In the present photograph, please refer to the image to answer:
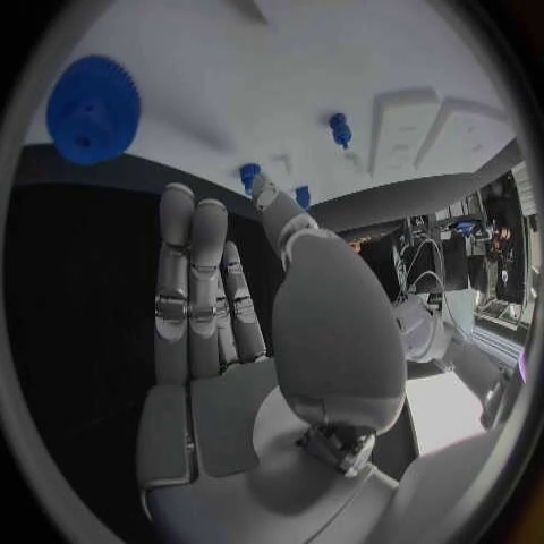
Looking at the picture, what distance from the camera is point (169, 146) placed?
0.285 feet

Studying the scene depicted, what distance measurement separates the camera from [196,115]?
0.072 metres

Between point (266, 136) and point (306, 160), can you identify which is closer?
point (266, 136)

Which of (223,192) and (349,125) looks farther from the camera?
(223,192)

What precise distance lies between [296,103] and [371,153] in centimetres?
10.4

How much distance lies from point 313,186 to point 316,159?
0.200 feet

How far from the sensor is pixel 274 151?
0.122 meters

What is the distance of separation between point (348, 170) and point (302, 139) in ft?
0.280

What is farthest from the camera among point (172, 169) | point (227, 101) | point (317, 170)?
point (317, 170)

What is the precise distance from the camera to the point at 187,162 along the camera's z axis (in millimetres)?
110

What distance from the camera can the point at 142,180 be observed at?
11.7cm

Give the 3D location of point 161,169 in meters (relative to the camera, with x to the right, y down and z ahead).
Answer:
(-0.103, -0.079, 0.116)

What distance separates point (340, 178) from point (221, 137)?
157 millimetres

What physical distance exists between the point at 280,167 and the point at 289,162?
0.011 meters

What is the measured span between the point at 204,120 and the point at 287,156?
0.081 m

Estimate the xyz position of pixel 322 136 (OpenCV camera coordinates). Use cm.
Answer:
(4.7, -9.2, 10.7)

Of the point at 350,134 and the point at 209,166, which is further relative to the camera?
the point at 209,166

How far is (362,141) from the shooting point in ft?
0.353

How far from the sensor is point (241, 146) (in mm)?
110

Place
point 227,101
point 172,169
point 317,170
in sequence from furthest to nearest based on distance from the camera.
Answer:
point 317,170 → point 172,169 → point 227,101

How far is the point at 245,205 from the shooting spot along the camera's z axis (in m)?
0.240

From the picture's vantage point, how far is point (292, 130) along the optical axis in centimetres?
10.0

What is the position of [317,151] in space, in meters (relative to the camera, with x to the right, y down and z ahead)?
(0.048, -0.092, 0.126)
